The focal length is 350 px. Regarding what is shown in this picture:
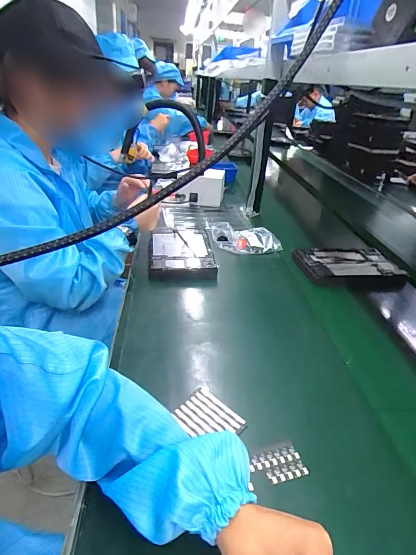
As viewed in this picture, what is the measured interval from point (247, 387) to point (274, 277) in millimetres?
312

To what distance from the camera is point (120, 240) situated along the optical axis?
76.4 centimetres

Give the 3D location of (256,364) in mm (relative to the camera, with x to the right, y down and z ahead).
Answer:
(80, 144, 573)

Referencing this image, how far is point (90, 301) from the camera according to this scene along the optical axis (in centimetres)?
74.2

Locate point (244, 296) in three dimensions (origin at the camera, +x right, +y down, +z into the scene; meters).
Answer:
(0.077, 0.040, 0.734)

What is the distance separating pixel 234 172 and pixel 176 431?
1336 mm

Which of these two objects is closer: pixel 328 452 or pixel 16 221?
pixel 328 452

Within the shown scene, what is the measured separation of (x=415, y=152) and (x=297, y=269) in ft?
5.262

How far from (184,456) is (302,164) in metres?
1.951

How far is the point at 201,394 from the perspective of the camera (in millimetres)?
500

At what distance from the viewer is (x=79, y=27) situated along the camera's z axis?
0.632m

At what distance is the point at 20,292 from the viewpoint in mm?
717

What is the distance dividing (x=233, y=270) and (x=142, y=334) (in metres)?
0.292

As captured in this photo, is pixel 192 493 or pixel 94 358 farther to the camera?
pixel 94 358

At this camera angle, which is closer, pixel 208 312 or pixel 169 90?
pixel 208 312

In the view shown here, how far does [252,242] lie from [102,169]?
0.715 m

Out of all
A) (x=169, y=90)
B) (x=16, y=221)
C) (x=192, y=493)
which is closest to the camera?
(x=192, y=493)

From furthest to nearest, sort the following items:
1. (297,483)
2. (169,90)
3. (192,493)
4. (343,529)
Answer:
(169,90), (297,483), (343,529), (192,493)

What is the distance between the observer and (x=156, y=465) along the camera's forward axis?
297 millimetres

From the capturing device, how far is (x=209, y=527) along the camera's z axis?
0.269m

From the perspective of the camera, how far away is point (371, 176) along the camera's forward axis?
5.560ft

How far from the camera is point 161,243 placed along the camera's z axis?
2.922 feet

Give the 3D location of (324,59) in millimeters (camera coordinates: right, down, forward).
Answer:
(226, -425, 675)
